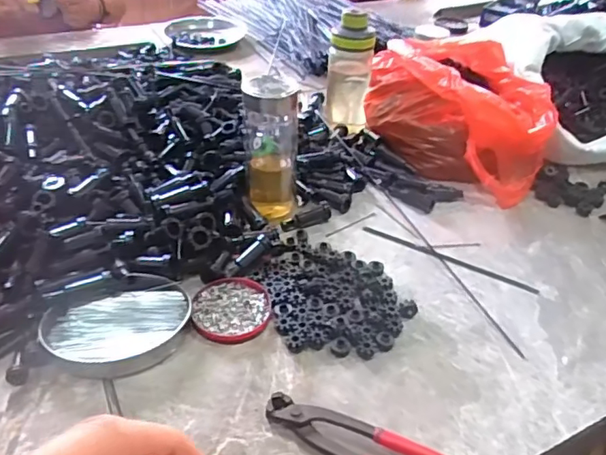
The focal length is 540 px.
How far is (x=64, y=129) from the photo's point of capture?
0.714 m

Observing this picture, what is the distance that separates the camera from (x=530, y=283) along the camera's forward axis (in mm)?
613

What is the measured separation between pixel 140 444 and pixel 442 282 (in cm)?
48.7

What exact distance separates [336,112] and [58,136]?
40.5cm

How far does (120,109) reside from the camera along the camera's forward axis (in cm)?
76.2

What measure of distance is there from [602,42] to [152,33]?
90.7cm

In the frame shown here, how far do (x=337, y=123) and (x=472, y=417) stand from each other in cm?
51.0

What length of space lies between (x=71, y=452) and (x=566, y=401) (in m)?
0.464

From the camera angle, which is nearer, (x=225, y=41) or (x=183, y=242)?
(x=183, y=242)

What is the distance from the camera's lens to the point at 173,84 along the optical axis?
0.879 metres

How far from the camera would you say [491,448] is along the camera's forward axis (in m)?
0.454

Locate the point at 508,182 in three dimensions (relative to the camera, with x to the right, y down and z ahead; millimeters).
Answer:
(284, -63, 749)

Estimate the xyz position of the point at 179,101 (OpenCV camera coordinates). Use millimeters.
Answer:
(-197, -202, 863)

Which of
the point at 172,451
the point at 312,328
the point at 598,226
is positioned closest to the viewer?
the point at 172,451

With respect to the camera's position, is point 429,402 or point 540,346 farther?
point 540,346

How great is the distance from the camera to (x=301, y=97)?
3.263 ft

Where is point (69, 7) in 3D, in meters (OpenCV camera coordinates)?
(-0.530, -0.499, 1.227)

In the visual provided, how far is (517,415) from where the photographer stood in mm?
481

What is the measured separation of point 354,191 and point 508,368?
1.055 ft

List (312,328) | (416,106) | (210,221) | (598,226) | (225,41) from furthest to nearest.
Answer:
(225,41), (416,106), (598,226), (210,221), (312,328)

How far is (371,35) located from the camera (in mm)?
798

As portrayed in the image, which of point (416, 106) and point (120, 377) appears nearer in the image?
point (120, 377)

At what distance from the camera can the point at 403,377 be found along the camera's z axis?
50.7cm
